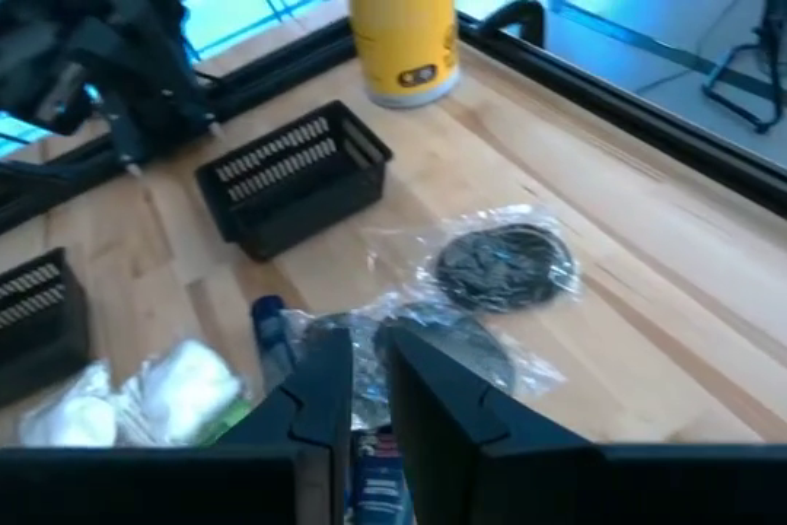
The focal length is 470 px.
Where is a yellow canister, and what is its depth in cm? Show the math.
Position in the image: (402, 28)
Opposite edges: (359, 53), (456, 53)
Apparent size = 456 - 359 = 97 px
Real size ~ 10.1 cm
Depth = focal length * real size / apparent size = 470 * 10.1 / 97 = 48.9 cm
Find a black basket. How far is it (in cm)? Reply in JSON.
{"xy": [302, 177], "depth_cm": 47.7}
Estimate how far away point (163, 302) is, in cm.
42.4
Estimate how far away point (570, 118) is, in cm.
44.6
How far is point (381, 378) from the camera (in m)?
0.301
